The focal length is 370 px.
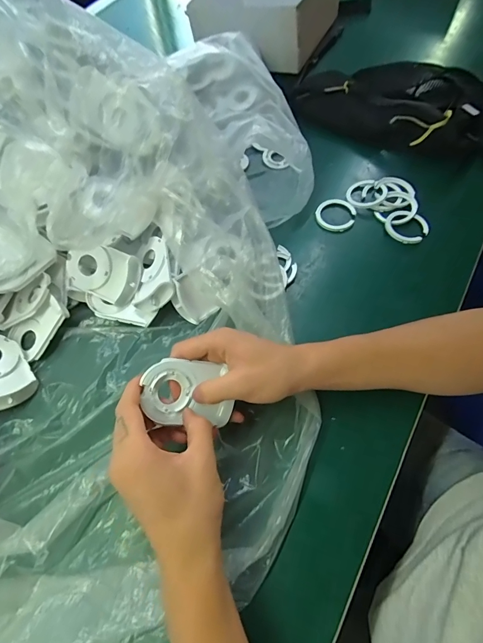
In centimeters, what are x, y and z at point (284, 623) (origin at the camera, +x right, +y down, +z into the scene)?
(3.3, 23.1, 28.1)

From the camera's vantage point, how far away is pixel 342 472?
0.33 metres

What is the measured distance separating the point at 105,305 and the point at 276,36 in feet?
1.69

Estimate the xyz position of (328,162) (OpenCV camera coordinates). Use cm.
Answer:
(13.0, -23.6, 54.8)

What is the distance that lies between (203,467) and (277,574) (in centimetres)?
11.3

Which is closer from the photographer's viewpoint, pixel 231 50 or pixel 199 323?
pixel 199 323

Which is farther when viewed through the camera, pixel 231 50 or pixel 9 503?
pixel 231 50

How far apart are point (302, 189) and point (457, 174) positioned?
23.2cm

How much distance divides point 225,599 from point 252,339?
0.19m

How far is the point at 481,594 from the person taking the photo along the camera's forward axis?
0.34 metres

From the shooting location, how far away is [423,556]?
1.395ft

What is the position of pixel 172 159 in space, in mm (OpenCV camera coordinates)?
(-90, -210, 476)

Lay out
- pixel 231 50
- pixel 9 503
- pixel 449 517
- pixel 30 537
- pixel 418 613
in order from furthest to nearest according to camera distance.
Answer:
pixel 231 50
pixel 449 517
pixel 418 613
pixel 9 503
pixel 30 537

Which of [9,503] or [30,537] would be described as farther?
[9,503]

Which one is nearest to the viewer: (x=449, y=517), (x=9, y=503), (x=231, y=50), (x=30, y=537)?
(x=30, y=537)

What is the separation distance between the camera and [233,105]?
545mm

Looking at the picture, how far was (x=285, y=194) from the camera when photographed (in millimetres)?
502

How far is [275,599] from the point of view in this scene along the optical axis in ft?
0.95

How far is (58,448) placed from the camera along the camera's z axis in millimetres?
357

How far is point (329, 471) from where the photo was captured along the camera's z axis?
32.6cm

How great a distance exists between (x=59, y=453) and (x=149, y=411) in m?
0.12

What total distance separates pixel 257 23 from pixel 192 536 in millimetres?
695

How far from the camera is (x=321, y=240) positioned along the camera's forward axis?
1.540 feet
